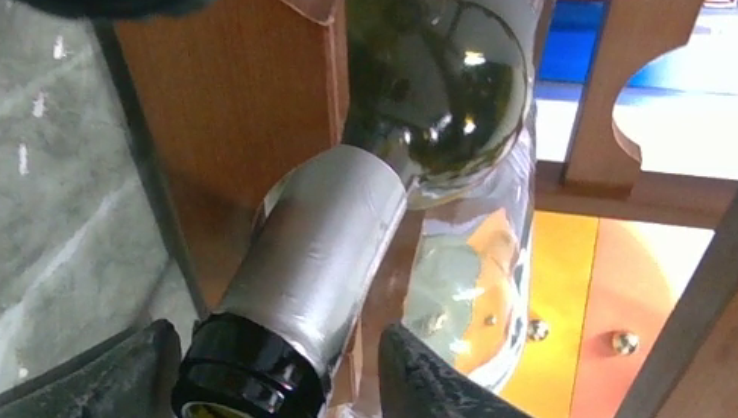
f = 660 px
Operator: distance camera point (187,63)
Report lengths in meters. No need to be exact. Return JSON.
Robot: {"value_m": 0.11}
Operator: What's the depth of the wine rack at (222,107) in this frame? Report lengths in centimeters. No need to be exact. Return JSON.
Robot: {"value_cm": 12}
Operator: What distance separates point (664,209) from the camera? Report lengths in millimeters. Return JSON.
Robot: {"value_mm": 338}
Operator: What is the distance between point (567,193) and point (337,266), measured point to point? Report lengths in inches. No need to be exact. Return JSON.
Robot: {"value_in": 10}
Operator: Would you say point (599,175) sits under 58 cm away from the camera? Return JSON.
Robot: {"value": true}
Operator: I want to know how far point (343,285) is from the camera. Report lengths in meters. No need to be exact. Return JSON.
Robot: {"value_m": 0.11}
